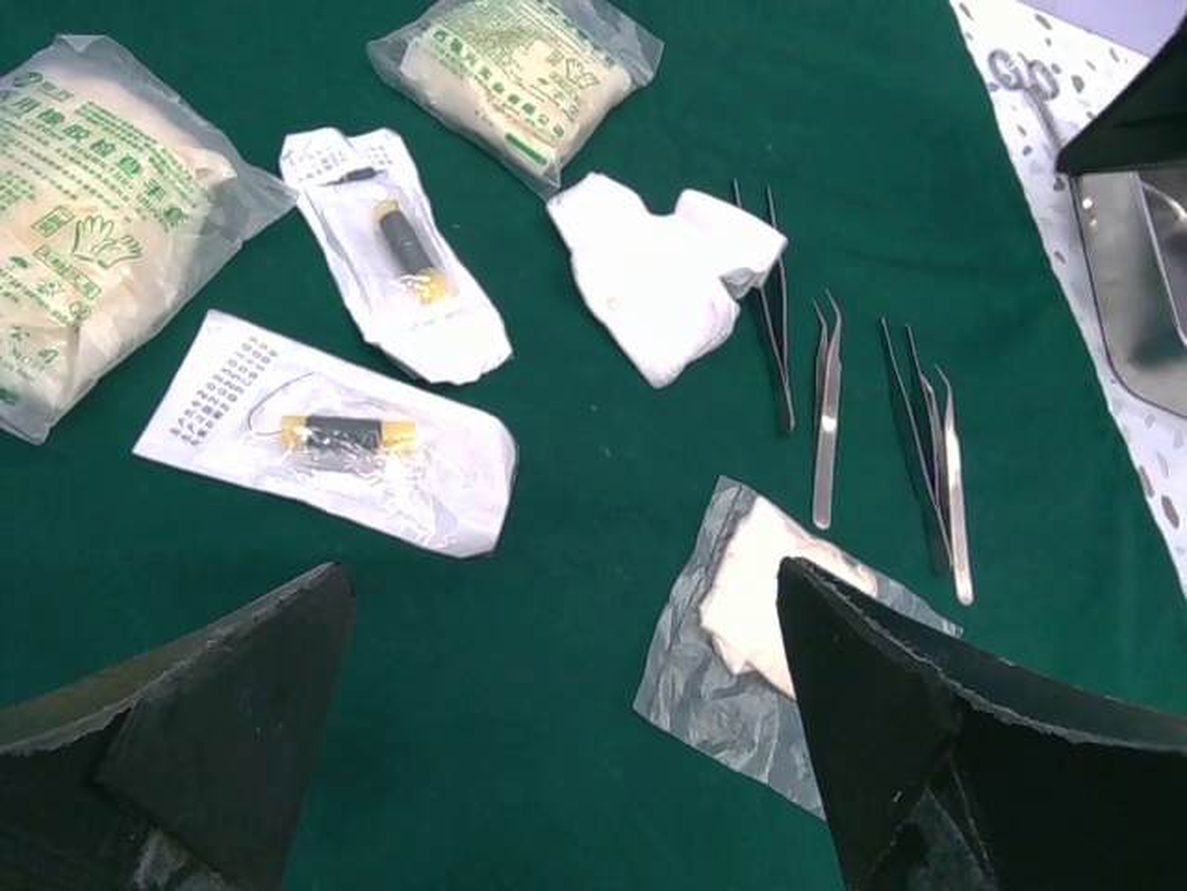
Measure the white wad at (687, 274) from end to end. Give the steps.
True span ~ 8.9 cm
Endpoints: (609, 178), (731, 328)
Span in pixels = sqrt((731 - 609)**2 + (328 - 178)**2) = 193 px
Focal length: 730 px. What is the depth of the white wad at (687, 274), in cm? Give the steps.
Depth = focal length * true span / span in pixels = 730 * 8.9 / 193 = 33.7 cm
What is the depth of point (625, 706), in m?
0.249
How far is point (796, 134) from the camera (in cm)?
40.6
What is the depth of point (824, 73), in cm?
44.0
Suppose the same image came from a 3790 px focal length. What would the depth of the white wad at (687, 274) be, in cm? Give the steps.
Depth = focal length * true span / span in pixels = 3790 * 8.9 / 193 = 174.8 cm
